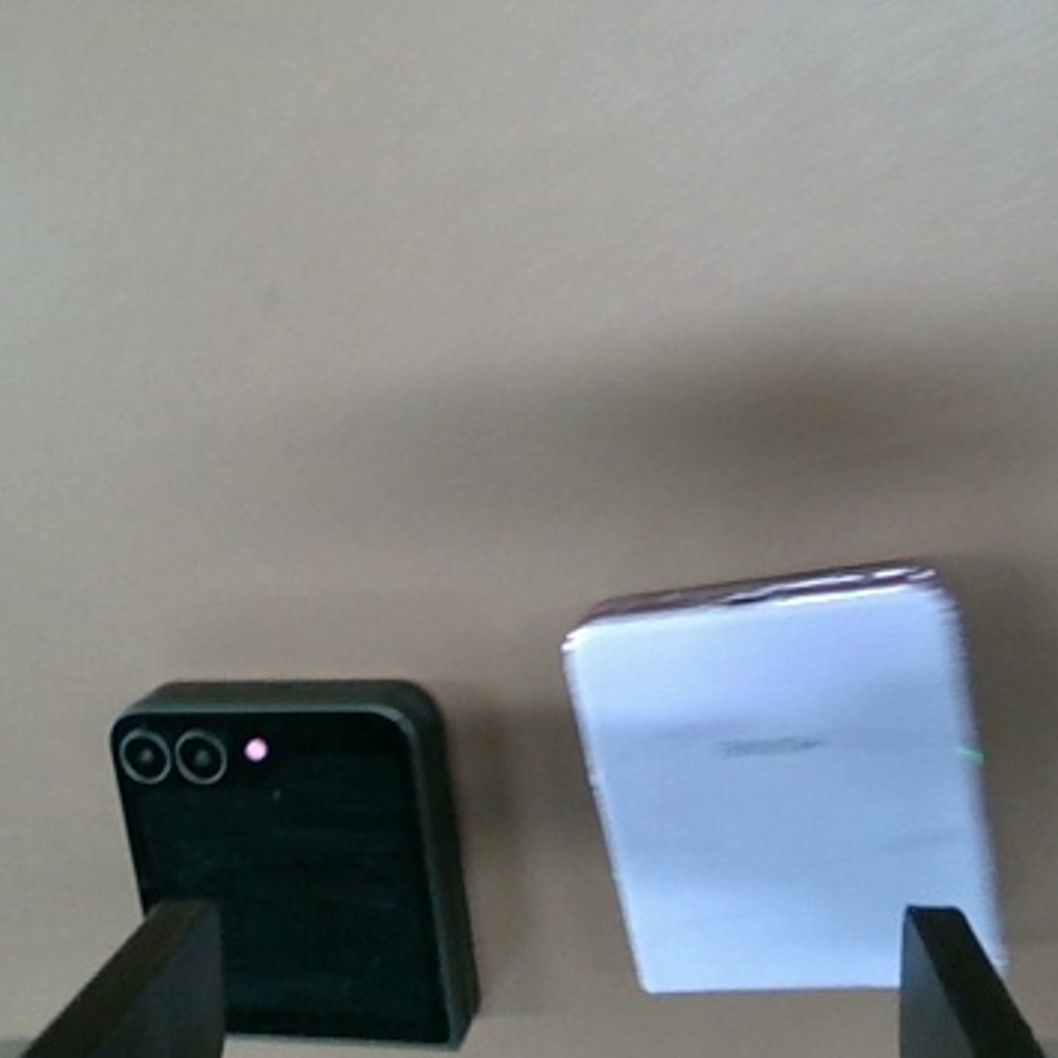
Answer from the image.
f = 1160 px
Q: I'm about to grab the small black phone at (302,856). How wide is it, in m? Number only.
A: 0.074
